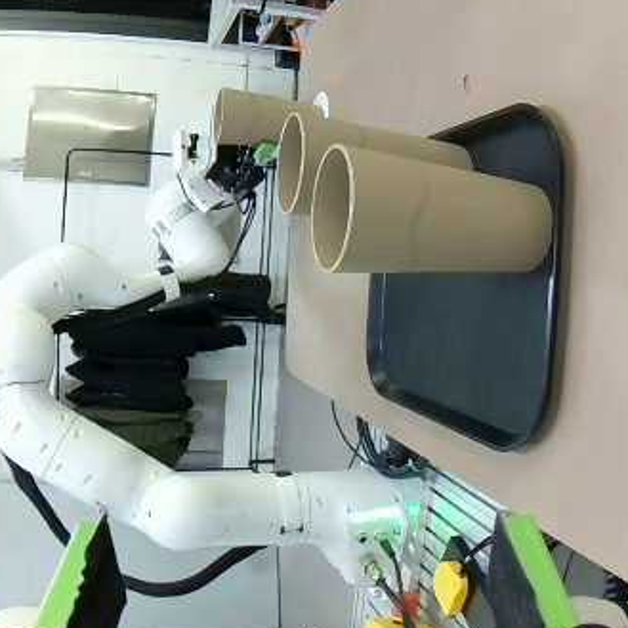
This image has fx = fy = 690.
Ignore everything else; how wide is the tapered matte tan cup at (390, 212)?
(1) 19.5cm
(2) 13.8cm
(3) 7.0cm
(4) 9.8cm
3
